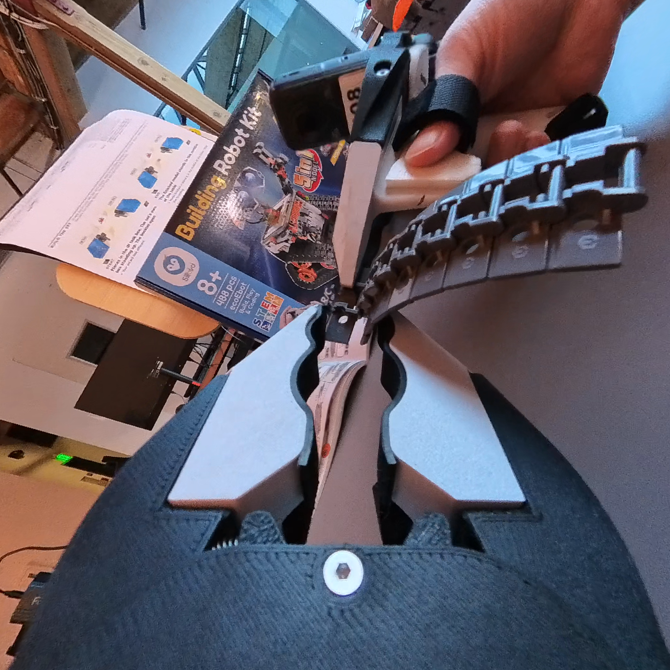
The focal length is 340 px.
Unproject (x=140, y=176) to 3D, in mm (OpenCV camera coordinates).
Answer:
(-294, -241, 538)

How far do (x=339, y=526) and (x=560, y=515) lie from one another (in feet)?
0.672

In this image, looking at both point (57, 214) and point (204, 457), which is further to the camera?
point (57, 214)

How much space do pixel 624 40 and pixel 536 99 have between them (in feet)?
0.323

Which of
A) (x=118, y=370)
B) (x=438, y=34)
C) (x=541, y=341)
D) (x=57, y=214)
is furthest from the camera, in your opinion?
(x=118, y=370)

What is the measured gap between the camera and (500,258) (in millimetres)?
70

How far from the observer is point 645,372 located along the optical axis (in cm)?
11.3

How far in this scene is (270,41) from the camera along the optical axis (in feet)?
16.463

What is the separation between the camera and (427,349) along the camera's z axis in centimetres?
10.3

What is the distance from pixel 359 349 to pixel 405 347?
0.724ft

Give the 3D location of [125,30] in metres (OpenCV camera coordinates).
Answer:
(-2.380, -3.491, 4.071)

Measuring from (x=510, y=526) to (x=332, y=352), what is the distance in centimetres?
32.4

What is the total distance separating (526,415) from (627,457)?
0.135 ft

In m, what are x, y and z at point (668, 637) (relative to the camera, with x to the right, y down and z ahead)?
(0.088, 0.080, 0.083)

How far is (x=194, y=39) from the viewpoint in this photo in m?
4.397

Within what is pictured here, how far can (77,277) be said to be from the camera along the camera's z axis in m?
0.486

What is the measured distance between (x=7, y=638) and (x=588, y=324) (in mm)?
8241

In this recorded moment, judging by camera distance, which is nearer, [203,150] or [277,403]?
[277,403]

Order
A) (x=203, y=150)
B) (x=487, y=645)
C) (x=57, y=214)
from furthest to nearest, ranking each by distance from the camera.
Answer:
(x=203, y=150)
(x=57, y=214)
(x=487, y=645)

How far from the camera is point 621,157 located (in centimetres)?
6.2

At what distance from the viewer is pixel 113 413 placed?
1564 mm

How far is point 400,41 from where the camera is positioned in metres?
0.165

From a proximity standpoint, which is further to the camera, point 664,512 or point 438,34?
point 438,34
